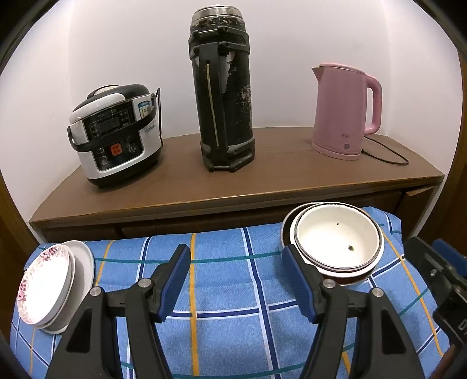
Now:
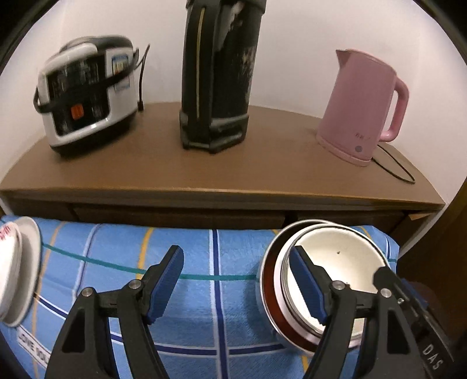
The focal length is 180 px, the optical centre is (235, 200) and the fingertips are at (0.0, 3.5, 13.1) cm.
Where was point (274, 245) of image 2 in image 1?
[286, 222]
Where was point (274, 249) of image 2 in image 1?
[286, 228]
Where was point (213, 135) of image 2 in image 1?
[231, 157]
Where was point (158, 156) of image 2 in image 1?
[191, 179]
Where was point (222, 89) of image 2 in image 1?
[231, 123]
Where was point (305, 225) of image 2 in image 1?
[306, 206]
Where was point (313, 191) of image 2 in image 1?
[314, 185]
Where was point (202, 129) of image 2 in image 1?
[221, 154]
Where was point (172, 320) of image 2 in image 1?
[222, 290]
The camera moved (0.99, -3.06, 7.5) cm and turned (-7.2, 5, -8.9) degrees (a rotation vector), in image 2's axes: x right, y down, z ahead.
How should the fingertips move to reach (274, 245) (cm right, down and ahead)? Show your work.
Same point in image 1: (286, 222)
Lens distortion: small
Corrected for the turn = (286, 222) rotated by (7.2, -5, 8.9) degrees = (267, 205)
Parallax in y = 205 - 245 = -40 px
Pixels from centre = 205 - 200 = 5 px
Depth = (focal length * move down - pixels from centre * move ahead) / parallax = (180 * (-3.06) - 5 * 7.5) / (-40) = (-550.8 - 37.5) / (-40) = -588.3 / (-40) = 14.7 cm
Right of the camera ≈ 3.3 cm
Down from the camera ≈ 3.8 cm
From the fingertips = (right, down, depth) - fingertips = (3.3, 3.8, 14.7) - (0.0, 3.5, 13.1) = (3.3, 0.3, 1.6) cm
Would the fingertips close on that exact spot? maybe
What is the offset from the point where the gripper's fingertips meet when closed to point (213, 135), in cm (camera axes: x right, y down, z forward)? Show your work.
Same point in image 1: (231, 157)
Lens distortion: small
Corrected for the turn = (231, 157) rotated by (7.2, -5, 8.9) degrees = (224, 131)
Parallax in x = 224 - 213 = 11 px
Pixels from centre = 224 - 235 = -11 px
Depth = (focal length * move right - pixels from centre * move ahead) / parallax = (180 * 0.99 - (-11) * 7.5) / 11 = (178.2 - (-82.5)) / 11 = 260.7 / 11 = 23.7 cm
Right of the camera ≈ -2.9 cm
Down from the camera ≈ -9.1 cm
From the fingertips = (right, down, depth) - fingertips = (-2.9, -9.1, 23.7) - (0.0, 3.5, 13.1) = (-2.9, -12.6, 10.6) cm
Would the fingertips close on that exact spot? no
